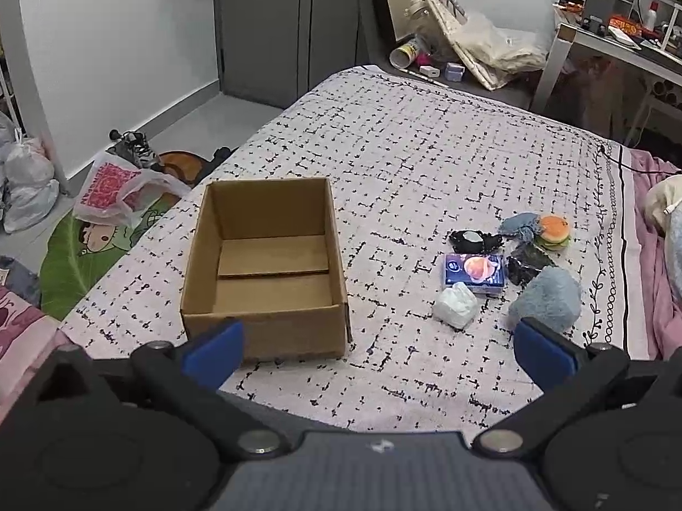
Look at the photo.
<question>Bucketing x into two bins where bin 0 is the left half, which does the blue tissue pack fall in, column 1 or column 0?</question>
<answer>column 1</answer>
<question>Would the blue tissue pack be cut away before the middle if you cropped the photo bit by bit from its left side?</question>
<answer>no</answer>
